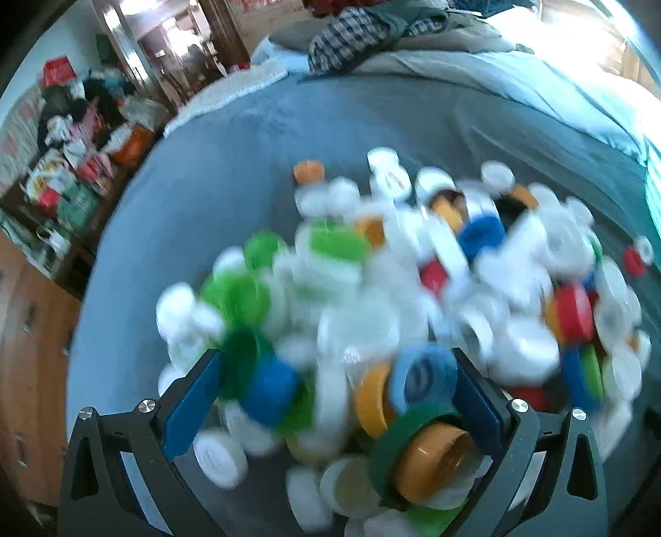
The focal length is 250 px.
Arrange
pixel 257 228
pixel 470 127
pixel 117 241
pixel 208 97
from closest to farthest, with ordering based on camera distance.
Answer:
pixel 257 228, pixel 470 127, pixel 117 241, pixel 208 97

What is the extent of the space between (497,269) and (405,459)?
0.09 meters

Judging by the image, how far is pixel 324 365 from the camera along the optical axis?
0.304 feet

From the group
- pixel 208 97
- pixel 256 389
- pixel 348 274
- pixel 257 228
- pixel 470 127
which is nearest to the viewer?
pixel 256 389

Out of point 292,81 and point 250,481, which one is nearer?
point 250,481

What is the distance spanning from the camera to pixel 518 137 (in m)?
0.23

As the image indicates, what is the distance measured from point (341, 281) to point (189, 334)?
10.0 cm

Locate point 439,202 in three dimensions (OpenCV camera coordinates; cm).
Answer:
(7.0, -5.0, 14.9)

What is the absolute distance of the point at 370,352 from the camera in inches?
3.64

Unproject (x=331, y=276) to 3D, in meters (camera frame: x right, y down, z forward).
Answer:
(0.000, -0.001, 0.109)

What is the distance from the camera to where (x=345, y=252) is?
0.373ft

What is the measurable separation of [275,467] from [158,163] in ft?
1.78

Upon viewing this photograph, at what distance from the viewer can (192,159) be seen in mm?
342

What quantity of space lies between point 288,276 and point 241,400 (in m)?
0.06

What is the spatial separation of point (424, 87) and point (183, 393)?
538 millimetres

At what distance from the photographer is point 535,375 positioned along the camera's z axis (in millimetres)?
74

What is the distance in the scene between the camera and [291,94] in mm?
432

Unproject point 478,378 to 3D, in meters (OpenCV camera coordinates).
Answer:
(0.054, 0.037, 0.077)

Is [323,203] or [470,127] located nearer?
[323,203]

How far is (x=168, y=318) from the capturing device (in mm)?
139

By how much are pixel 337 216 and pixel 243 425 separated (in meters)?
0.15

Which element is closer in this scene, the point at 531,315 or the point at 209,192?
the point at 531,315

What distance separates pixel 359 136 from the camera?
26.7 cm
